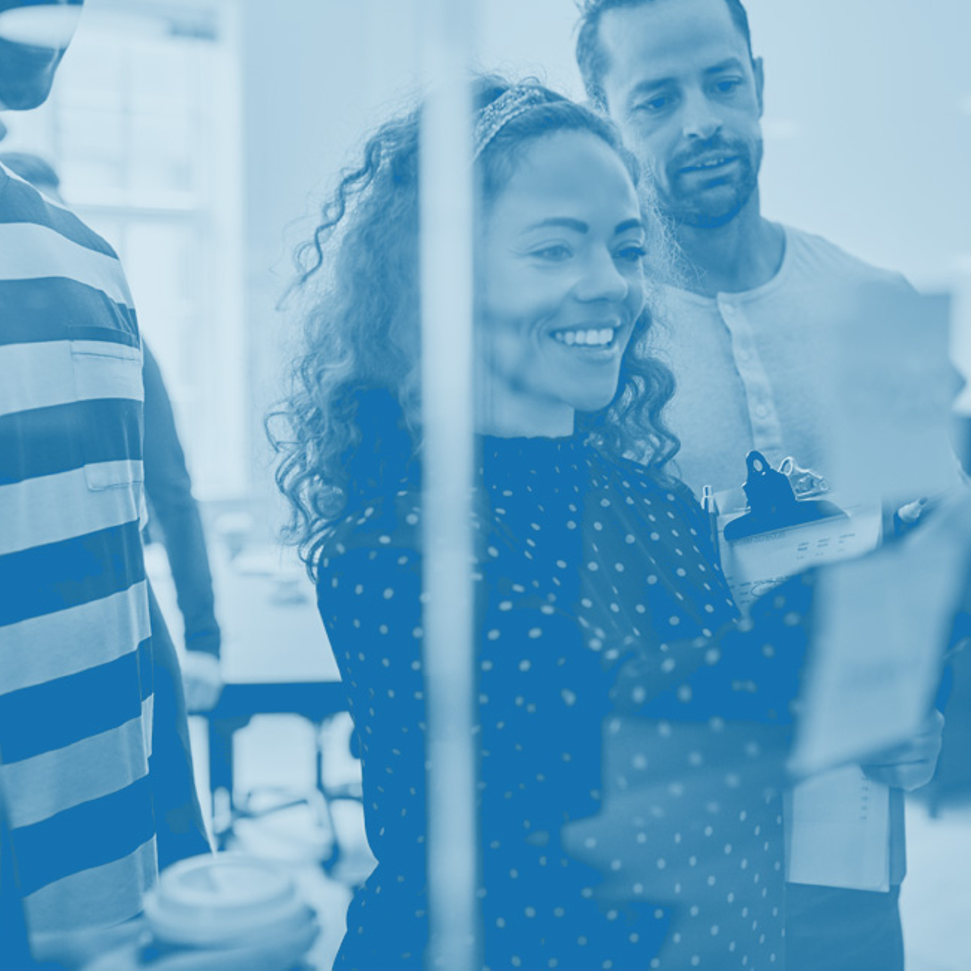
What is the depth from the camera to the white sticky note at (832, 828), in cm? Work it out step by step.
Opposite edges: (844, 766), (844, 888)
True size parallel to the image plane ≈ 9.7 cm
Size in the image = 888 − 766 = 122 px
Focal length ≈ 1080 px
Depth = focal length × true size / size in the image = 1080 × 9.7 / 122 = 85.9 cm
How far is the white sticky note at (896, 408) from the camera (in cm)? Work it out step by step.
Opposite edges: (876, 281), (903, 501)
True size parallel to the image plane ≈ 16.4 cm
Size in the image = √((903 − 876)² + (501 − 281)²) = 222 px
Depth = focal length × true size / size in the image = 1080 × 16.4 / 222 = 79.8 cm
